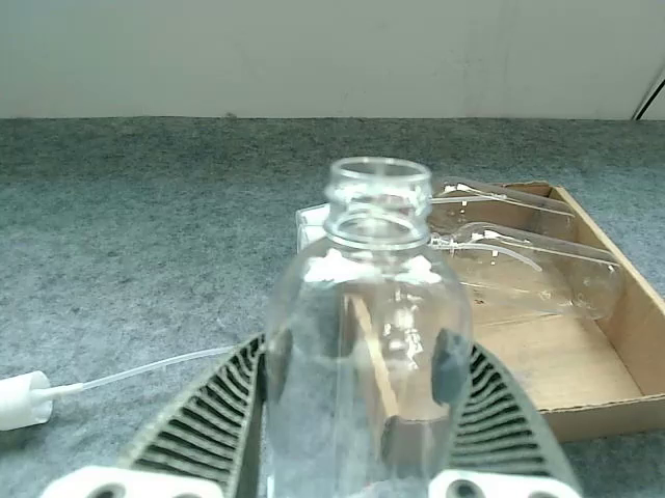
**Question:** What is the distance between the camera and pixel <154, 151> in meters? A rough figure will do. Reply in plain English.
**Answer:** That's 0.40 m.

**Question:** Give the depth of pixel <592, 130> relative to the camera. Report lengths in meters. A rough figure will do. Reply in plain English.
**Answer:** Estimated at 0.48 m.

**Question:** how far is it pixel <23, 25> to pixel <83, 139>
Report lengths in meters. A rough figure will do. Reply in plain English.
**Answer:** Approximately 0.10 m.

**Question:** Quick one: depth of pixel <621, 353> in meters? A rough figure will do. Reply in plain English.
**Answer:** 0.26 m, roughly.

**Question:** Measured from the camera, is pixel <83, 139> farther than pixel <436, 213>?
**Answer:** yes

**Question:** How far into the scene is pixel <592, 388>, counting from the camera in meters? A rough figure will do. Reply in plain English.
**Answer:** 0.25 m.

**Question:** So how far away from us is pixel <23, 25> in this picture in meters? A rough figure will do. Reply in plain English.
**Answer:** Maybe 0.38 m.

**Question:** Taking depth into account, what's the distance between pixel <592, 388> and pixel <592, 130> in meters? A rough figure will do. Reply in plain English.
**Answer:** Around 0.32 m.

